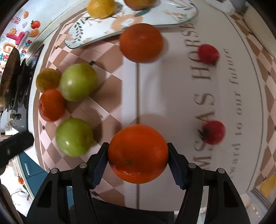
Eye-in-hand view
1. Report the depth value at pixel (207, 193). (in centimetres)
~10.8 centimeters
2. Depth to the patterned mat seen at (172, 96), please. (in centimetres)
~12.8 centimeters
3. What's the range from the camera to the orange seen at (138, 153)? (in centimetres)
~8.4 centimeters
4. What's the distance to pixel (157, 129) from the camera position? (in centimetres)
~13.2 centimeters
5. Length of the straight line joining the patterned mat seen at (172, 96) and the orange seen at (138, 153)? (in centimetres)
~8.3 centimeters
